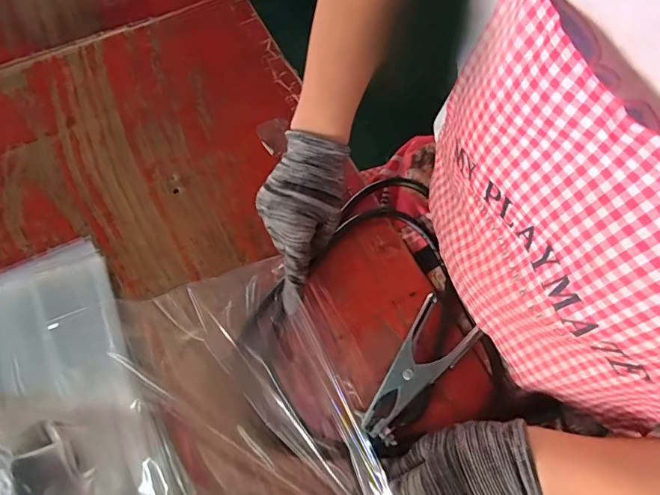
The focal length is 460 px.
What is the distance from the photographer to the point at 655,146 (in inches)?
7.78

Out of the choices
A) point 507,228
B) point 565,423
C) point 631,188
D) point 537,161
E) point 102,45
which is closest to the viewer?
point 631,188

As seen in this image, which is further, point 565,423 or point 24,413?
point 565,423

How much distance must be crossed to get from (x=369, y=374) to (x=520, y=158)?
0.232m

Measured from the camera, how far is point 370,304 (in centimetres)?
44.2

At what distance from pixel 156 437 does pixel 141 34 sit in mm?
449

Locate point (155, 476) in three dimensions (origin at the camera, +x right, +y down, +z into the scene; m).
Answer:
(-0.140, 0.184, 0.367)

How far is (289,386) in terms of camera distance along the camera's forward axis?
1.285 ft

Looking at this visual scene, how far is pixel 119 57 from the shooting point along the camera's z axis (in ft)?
1.728

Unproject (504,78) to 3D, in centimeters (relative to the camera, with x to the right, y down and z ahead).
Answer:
(9.7, -9.4, 25.4)

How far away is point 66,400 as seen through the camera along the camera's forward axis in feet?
1.259

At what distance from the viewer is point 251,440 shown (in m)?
0.386

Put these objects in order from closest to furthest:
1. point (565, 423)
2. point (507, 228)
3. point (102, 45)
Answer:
point (507, 228) → point (565, 423) → point (102, 45)

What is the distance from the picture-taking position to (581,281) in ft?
0.826

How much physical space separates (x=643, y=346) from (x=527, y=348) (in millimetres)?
99

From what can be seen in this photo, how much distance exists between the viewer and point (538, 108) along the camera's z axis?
0.239m

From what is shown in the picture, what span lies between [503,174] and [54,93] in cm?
49.3

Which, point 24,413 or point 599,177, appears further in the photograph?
point 24,413

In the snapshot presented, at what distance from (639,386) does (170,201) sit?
0.421m

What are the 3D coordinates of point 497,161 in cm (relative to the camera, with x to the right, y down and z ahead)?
(10.3, -5.3, 28.0)

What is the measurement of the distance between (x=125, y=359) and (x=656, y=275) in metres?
0.376

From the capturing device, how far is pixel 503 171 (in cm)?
27.8

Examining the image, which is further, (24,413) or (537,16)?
(24,413)
